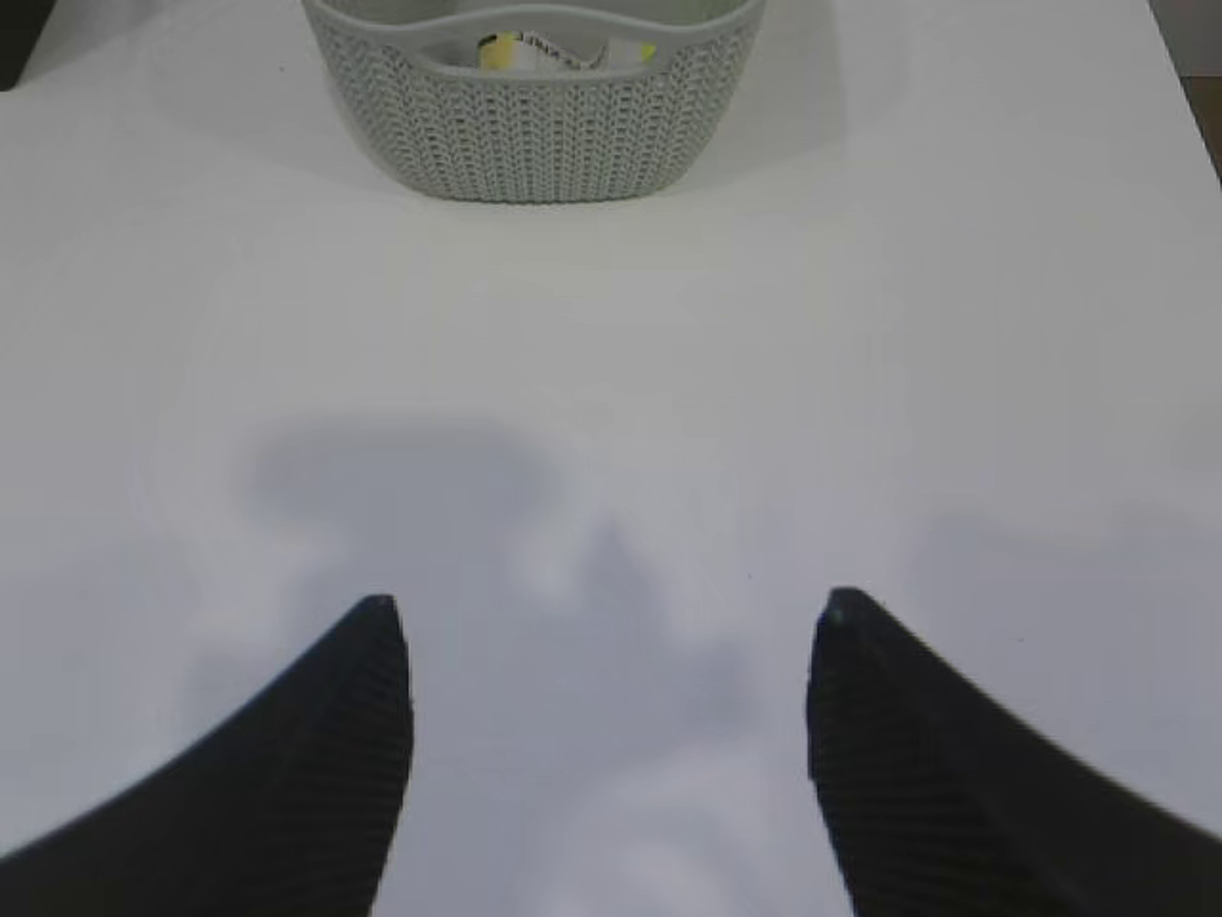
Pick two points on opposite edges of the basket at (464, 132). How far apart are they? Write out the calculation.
Real size: about 12.9 cm
Opposite edges: (344, 101), (728, 101)
Size in pixels = 728 - 344 = 384 px
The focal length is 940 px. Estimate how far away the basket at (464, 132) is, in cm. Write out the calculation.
Depth = focal length * real size / size in pixels = 940 * 12.9 / 384 = 31.6 cm
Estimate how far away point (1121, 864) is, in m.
0.064
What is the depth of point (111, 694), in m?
0.273
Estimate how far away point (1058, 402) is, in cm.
33.1
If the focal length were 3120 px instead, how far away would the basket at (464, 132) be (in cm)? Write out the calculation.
Depth = focal length * real size / size in pixels = 3120 * 12.9 / 384 = 104.8 cm
